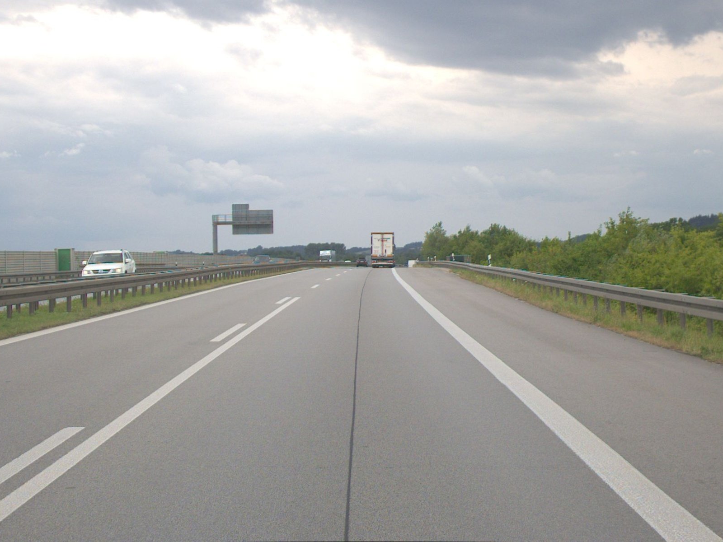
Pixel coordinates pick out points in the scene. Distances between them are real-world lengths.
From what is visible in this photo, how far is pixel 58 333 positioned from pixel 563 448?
54.9 ft

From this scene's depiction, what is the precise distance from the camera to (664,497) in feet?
31.3

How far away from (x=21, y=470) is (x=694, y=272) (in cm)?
3289

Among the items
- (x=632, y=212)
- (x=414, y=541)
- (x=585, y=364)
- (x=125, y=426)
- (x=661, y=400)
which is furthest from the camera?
(x=632, y=212)

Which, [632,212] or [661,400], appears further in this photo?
[632,212]

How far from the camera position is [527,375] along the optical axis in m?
18.6

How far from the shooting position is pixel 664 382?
1744 centimetres

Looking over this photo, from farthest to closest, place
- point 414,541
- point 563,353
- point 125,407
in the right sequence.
point 563,353 → point 125,407 → point 414,541

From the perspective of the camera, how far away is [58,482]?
9897 millimetres

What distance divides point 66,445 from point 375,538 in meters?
4.27

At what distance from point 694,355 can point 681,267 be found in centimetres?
2180

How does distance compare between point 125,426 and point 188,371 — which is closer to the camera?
point 125,426

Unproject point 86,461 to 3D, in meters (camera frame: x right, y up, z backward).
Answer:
(-1.93, -1.33, -10.90)

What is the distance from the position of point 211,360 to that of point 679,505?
38.9ft

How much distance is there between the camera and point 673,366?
19.9 meters

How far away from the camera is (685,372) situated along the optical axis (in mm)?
19054

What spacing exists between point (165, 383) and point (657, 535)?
9.43 meters

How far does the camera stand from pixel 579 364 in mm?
20135

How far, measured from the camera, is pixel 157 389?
53.5ft

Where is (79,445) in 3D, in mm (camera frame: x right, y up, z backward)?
(-2152, -1323, -11818)

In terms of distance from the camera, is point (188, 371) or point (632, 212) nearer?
point (188, 371)

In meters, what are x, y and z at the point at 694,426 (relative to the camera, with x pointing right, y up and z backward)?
(2.87, -1.33, -13.33)

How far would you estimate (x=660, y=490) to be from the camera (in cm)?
984
